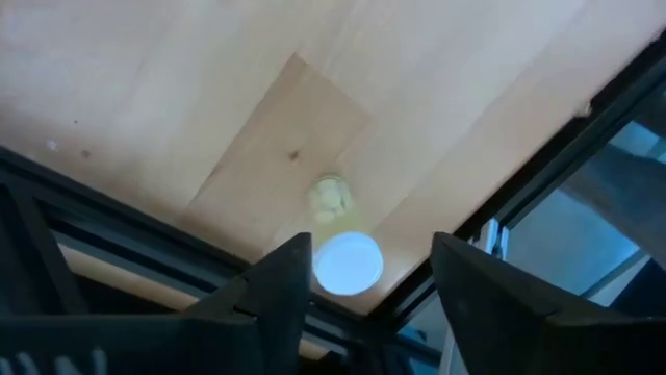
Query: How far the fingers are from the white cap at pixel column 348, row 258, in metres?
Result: 0.020
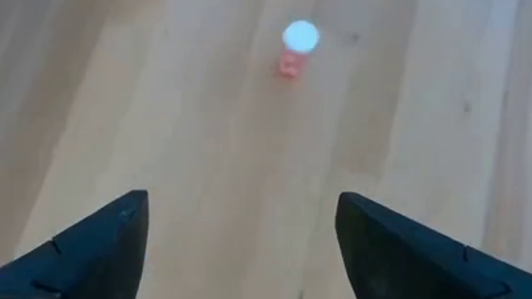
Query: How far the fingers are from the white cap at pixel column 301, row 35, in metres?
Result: 0.263
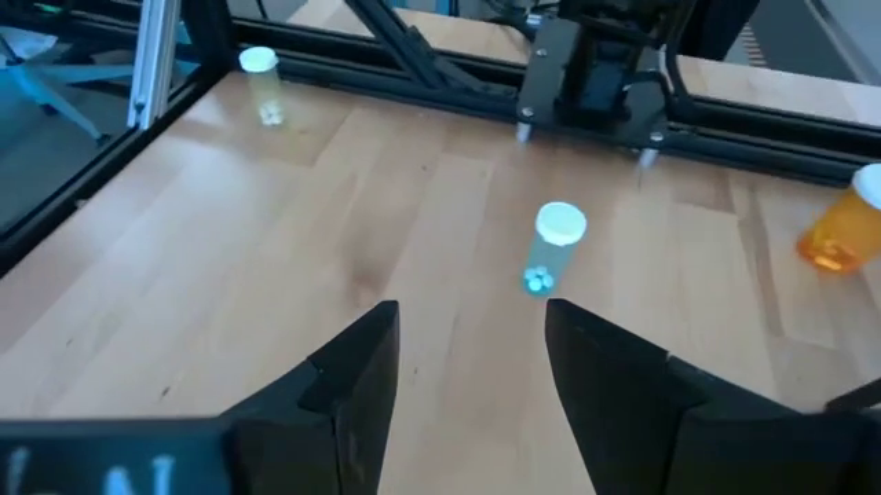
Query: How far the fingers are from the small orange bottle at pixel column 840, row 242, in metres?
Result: 0.321
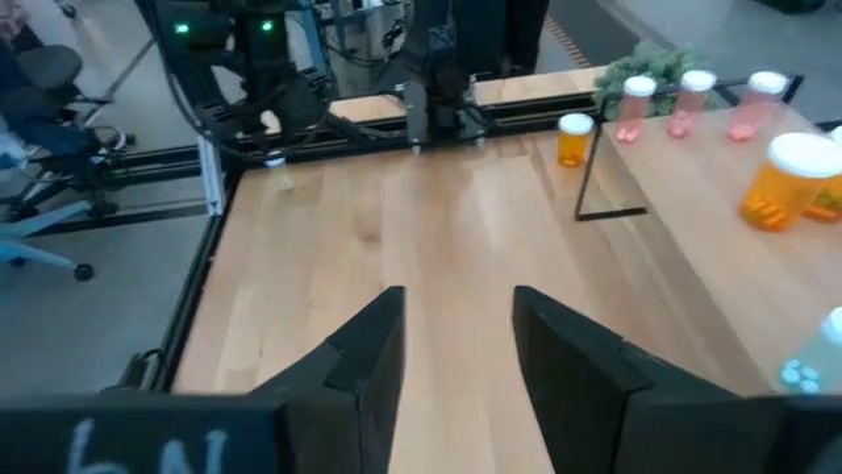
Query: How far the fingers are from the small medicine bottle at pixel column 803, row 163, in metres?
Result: 0.331
